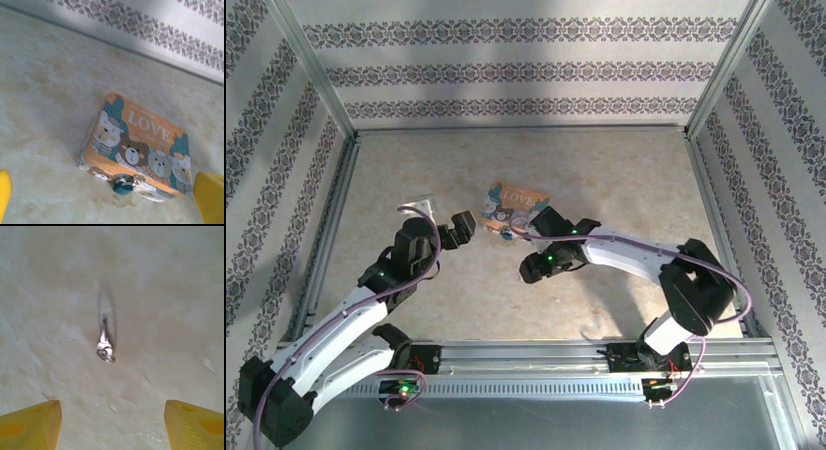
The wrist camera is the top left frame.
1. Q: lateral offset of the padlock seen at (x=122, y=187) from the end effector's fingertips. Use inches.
Right by 1.3 inches.
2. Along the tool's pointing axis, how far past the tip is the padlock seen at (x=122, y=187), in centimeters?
13.9 centimeters.
